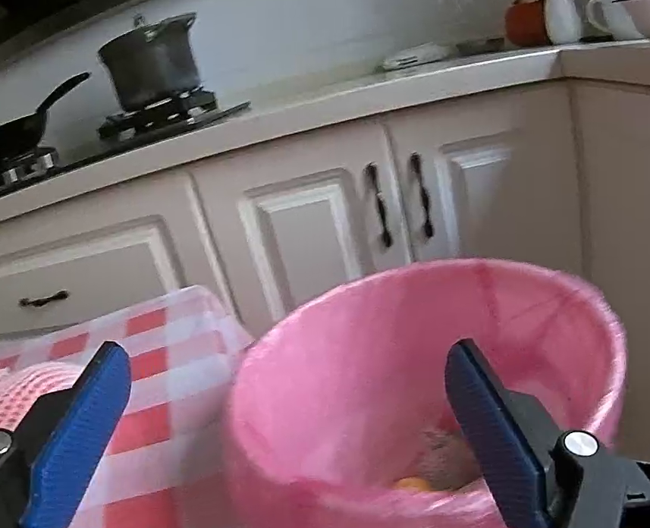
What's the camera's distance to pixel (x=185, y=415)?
Pixel (x=185, y=415) sits about 14.8 in away.

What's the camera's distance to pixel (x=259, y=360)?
Pixel (x=259, y=360) sits about 12.1 in away.

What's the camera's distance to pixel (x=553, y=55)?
Pixel (x=553, y=55) sits about 22.1 in away.

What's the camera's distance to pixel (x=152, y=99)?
Pixel (x=152, y=99) sits about 33.3 in away.

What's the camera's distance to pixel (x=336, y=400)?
Pixel (x=336, y=400) sits about 14.6 in away.

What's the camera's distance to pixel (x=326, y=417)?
Pixel (x=326, y=417) sits about 14.1 in away.

